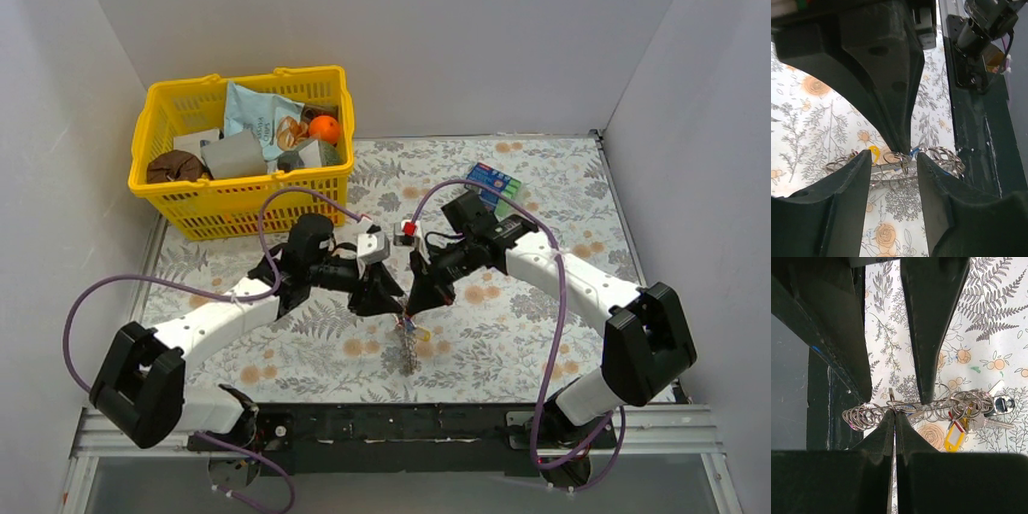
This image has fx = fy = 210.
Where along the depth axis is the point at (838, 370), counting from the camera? 104 mm
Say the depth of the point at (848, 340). 103 mm
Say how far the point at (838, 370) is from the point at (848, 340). 16 mm
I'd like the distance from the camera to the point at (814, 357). 390 mm
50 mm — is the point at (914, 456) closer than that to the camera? yes
